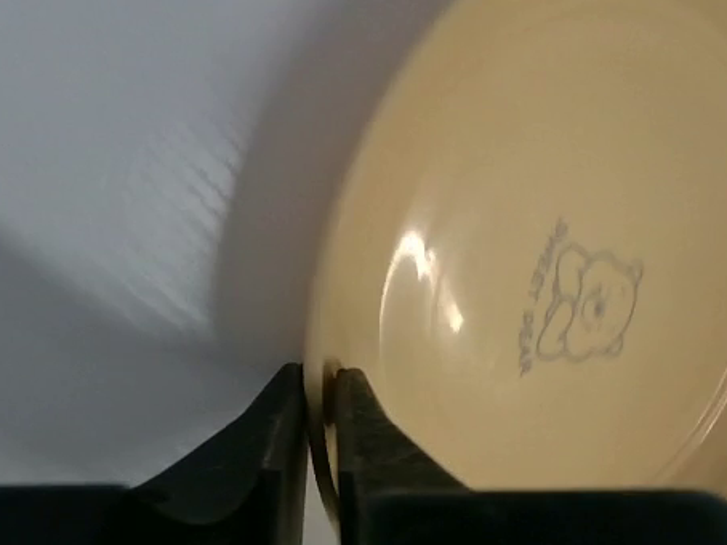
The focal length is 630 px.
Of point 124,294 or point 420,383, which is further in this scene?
point 420,383

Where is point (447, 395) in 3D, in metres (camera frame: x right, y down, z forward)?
(0.022, 0.033, 0.165)

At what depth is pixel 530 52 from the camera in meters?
0.152

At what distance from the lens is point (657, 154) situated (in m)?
0.175

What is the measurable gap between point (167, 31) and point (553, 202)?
0.330 ft

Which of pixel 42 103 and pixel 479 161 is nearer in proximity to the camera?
pixel 42 103

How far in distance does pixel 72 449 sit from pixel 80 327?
1.06 inches

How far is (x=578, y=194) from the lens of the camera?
0.547 feet

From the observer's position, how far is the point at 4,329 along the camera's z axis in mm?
122

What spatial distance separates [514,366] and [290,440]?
0.303 feet

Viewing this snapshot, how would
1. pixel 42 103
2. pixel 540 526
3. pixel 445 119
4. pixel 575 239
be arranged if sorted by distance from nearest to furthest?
pixel 540 526 < pixel 42 103 < pixel 445 119 < pixel 575 239

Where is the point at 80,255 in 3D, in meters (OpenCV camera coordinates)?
(-0.058, -0.003, 0.127)

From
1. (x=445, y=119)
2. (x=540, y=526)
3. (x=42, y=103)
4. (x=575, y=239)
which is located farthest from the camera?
(x=575, y=239)

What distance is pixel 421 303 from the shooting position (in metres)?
0.156

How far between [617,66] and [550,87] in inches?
0.83

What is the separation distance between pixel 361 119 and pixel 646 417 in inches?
5.30

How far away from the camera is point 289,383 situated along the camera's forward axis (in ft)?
0.417

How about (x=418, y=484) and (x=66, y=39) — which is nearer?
(x=418, y=484)

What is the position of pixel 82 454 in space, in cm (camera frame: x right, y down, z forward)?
(-6.1, 4.0, 13.2)

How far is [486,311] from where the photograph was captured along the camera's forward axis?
16.4cm

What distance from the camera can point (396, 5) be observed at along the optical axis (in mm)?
150

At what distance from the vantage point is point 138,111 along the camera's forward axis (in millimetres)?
129

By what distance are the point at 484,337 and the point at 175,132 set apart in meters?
0.091
